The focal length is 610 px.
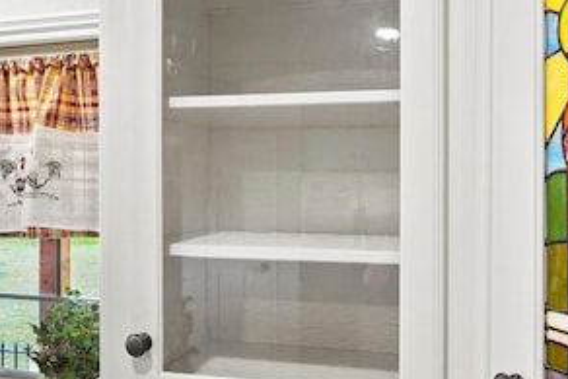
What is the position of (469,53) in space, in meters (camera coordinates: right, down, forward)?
(0.25, -0.18, 0.80)

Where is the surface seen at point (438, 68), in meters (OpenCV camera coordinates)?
(0.21, -0.16, 0.81)

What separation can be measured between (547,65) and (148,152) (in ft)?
1.98

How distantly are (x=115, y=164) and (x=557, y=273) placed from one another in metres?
0.68

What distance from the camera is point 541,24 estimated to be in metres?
0.69

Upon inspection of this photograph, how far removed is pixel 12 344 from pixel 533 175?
1.47 meters

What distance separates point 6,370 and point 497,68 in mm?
1477

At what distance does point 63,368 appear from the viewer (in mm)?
1278

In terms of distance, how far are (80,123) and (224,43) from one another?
611 millimetres

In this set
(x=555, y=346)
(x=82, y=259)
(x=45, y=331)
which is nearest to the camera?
(x=555, y=346)

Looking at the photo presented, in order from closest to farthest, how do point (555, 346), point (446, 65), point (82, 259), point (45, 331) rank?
point (555, 346) < point (446, 65) < point (45, 331) < point (82, 259)

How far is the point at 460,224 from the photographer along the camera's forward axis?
32.0 inches

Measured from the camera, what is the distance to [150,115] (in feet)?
3.22

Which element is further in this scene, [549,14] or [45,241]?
[45,241]

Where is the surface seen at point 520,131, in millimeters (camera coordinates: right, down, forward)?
(290, -71, 721)

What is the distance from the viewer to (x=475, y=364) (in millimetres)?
808

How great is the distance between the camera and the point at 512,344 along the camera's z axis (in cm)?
74

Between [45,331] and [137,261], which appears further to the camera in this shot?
[45,331]

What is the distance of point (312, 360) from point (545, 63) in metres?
0.55

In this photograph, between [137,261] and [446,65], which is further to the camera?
[137,261]

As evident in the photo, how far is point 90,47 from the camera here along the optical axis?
4.93 feet

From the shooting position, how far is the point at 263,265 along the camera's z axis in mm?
976

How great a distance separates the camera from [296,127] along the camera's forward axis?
0.96m
